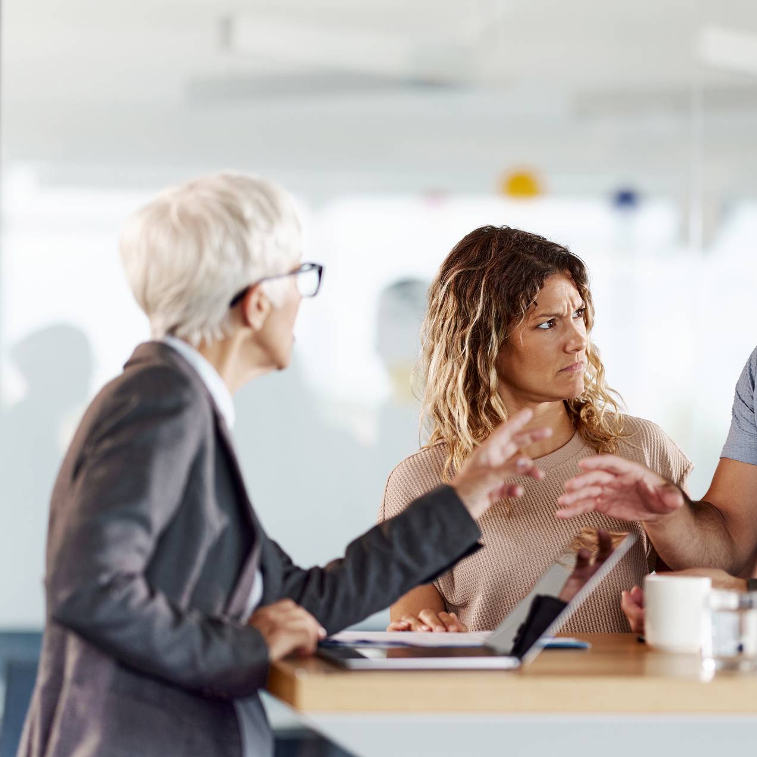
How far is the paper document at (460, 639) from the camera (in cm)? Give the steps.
Edges: (333, 636), (588, 642)
Actual size: about 33.0 cm
Size in the image = sqrt((588 - 333)^2 + (642 - 636)^2) = 255 px
Focal length: about 3260 px
Depth = focal length * actual size / size in the image = 3260 * 33.0 / 255 = 421.9 cm
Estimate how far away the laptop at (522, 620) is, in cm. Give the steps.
Edges: (336, 665), (634, 537)
Actual size: about 40.2 cm
Size in the image = sqrt((634 - 336)^2 + (665 - 537)^2) = 324 px
Depth = focal length * actual size / size in the image = 3260 * 40.2 / 324 = 404.5 cm
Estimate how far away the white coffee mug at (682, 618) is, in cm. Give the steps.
Edges: (677, 574), (677, 653)
Actual size: about 10.0 cm
Size in the image = 653 - 574 = 79 px
Depth = focal length * actual size / size in the image = 3260 * 10.0 / 79 = 412.7 cm
